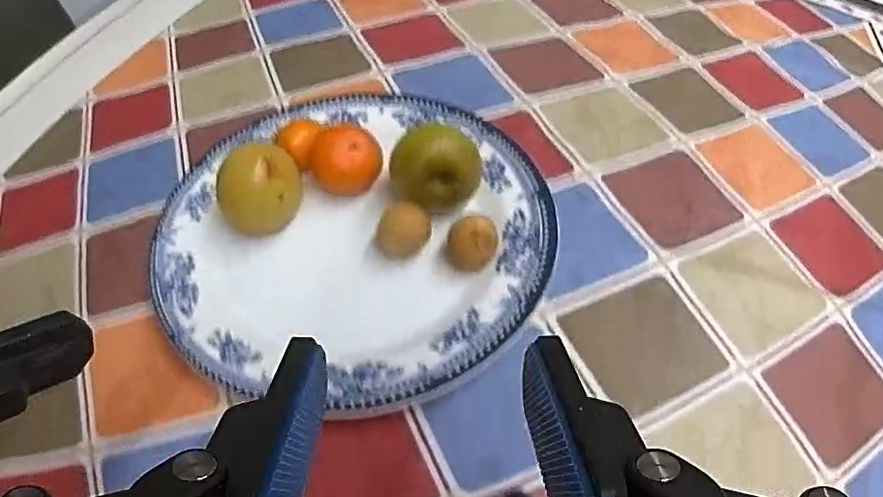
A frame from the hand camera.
Grasp planning: width of the green fruit at column 434, row 166? Reply in plain English.
Answer: About 1.9 inches, judging by the image.
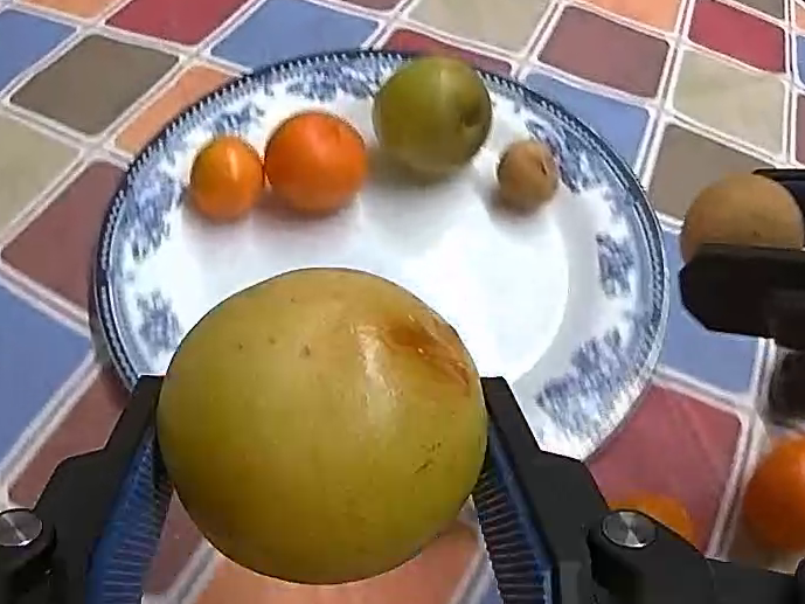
Grasp planning: width of the orange at column 312, row 158? Reply in plain English.
Answer: About 1.6 inches, judging by the image.
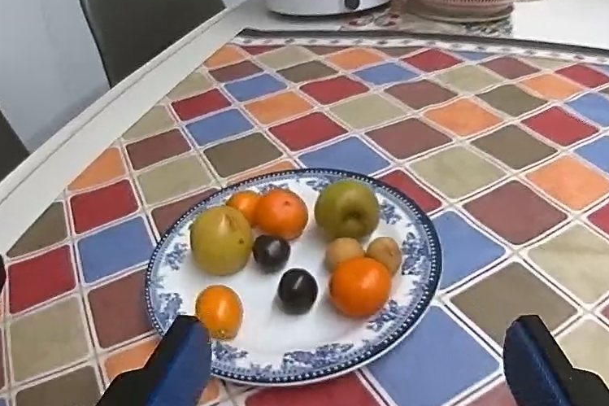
Grasp planning: width of the smooth orange at column 360, row 280? Reply in plain English.
Answer: About 1.6 inches, judging by the image.
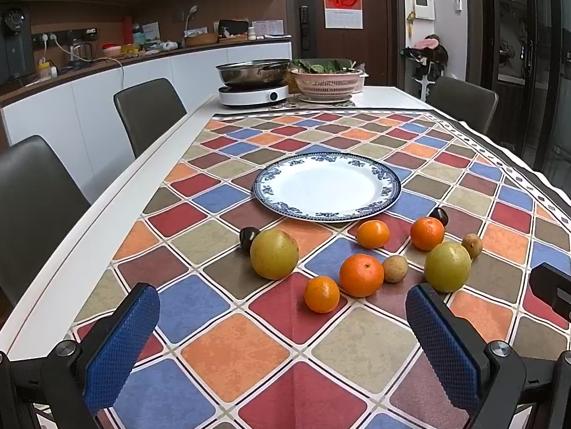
Grasp planning: width of the yellow-green fruit at column 274, row 248? Reply in plain English.
Answer: About 1.9 inches, judging by the image.
